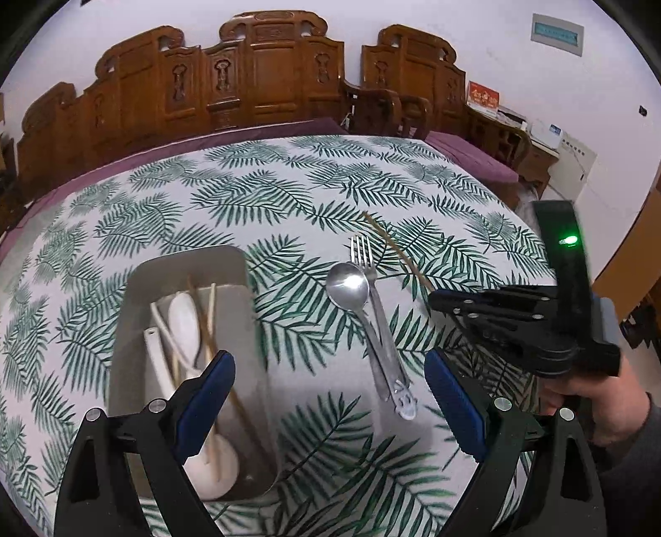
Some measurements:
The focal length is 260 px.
Question: Distance from camera: which is greater, the surface at x=490, y=138 or the surface at x=182, y=195?
Answer: surface at x=490, y=138

Question: is the surface at x=146, y=351 further away than 15 in from cam
Answer: no

Question: Please compare the surface at x=452, y=264 and the surface at x=251, y=85 and say which is nearer to the camera.
Answer: surface at x=452, y=264

Question: depth from camera for the surface at x=375, y=464
[inches] Number only.
Answer: 5.9

